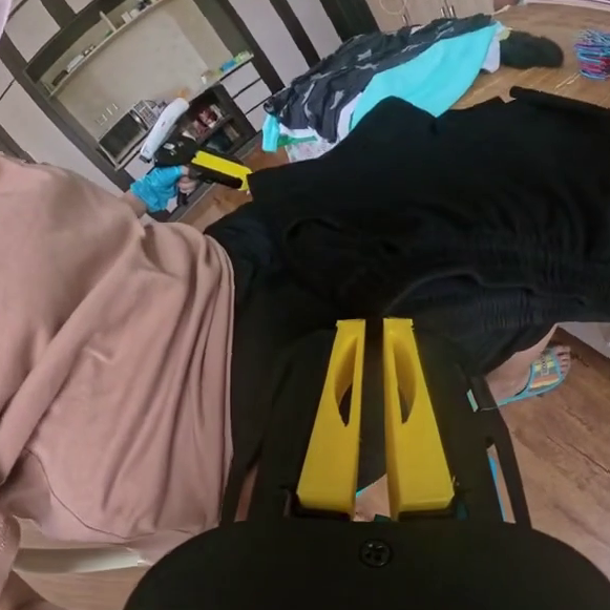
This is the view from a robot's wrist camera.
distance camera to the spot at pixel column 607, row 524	36 centimetres
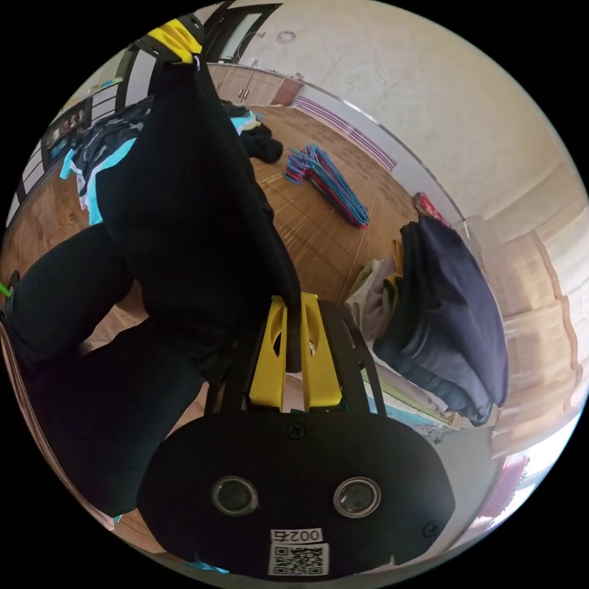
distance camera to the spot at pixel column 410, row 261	28 centimetres
